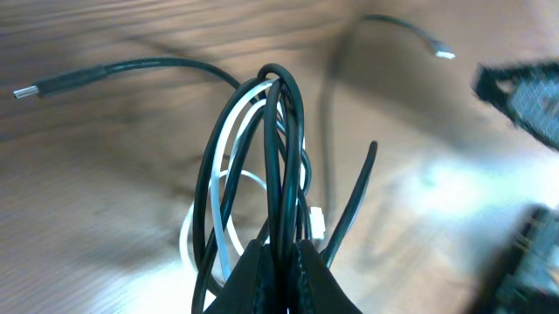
- delta depth point (132,255) vs point (200,243)? Answer in inches.
- 2.0 inches
- Okay, how far behind point (146,135) does point (469,287) sit? Answer in inches.
- 5.7 inches
- Relative to the camera, is point (378,48) nearer than point (528,142)? Write 1 for yes and 0 for no.
- 1
- Check whether the distance from the camera to point (197,231) exceeds 3 inches. Write 1 for yes and 0 for no.
- 1
- Estimate the real-world distance between point (528,142) and point (197,231). Answer in inches.
- 23.8 inches
